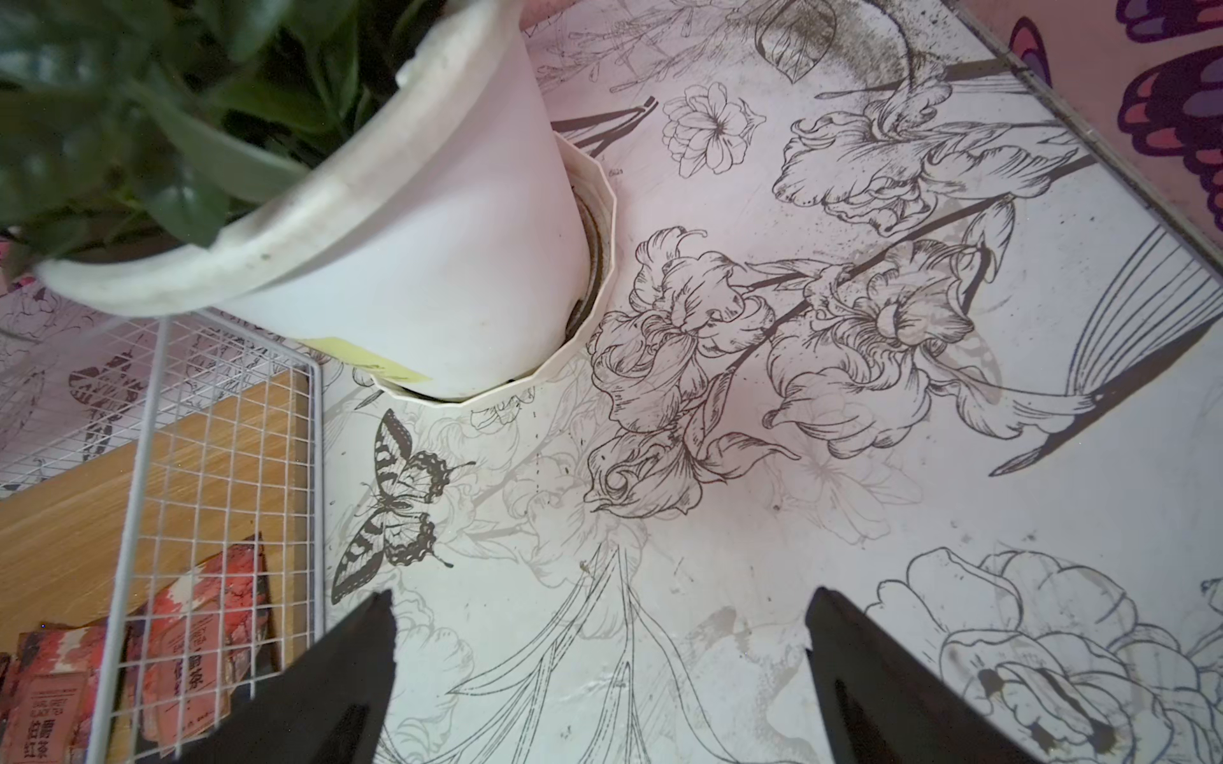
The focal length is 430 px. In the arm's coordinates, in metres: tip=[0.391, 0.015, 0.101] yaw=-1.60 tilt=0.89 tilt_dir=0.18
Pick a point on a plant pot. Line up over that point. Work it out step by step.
Plant pot: at (414, 261)
Going straight down, the gripper lands at: (657, 598)
Error right in the picture ~ -0.054 m
Error up in the picture ~ 0.086 m
Picture right, in the arm's axes = (cos(yaw), sin(yaw)) = (cos(-1.60), sin(-1.60)) = (-0.029, -1.000)
Picture up, in the arm's axes = (-sin(yaw), cos(yaw)) = (1.000, -0.029)
Move = error right * picture right + error up * picture up = -0.054 * (-0.029, -1.000) + 0.086 * (1.000, -0.029) = (0.088, 0.052) m
Target = tip + move = (0.391, 0.015) + (0.088, 0.052) = (0.479, 0.067) m
Distance to move = sqrt(0.088**2 + 0.052**2) = 0.102 m
Already lined up (within 0.02 m)? 0.102 >= 0.02, so no
